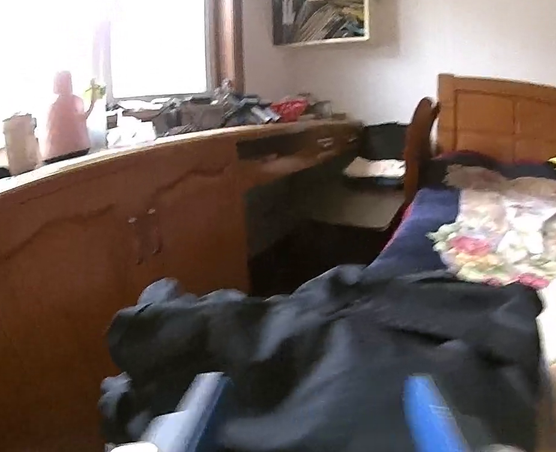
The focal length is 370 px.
The camera sees pixel column 362, row 69 at a depth of 190 cm.
The estimated distance from pixel column 27, row 101 to pixel column 353, row 108 is 162 cm.
distance from pixel column 499, row 60 to pixel column 114, row 71 is roughly 176 cm
Relative to the camera, pixel column 353, row 108 is deeper than pixel column 58, row 415 by 146 cm.
For pixel column 499, row 60 versus pixel column 27, row 101, closer to the camera is pixel column 27, row 101.
Of pixel column 114, row 71 and pixel column 225, row 229, the camera is closer to pixel column 225, row 229.
Pixel column 362, row 69 and pixel column 225, row 229 are 142 cm apart.
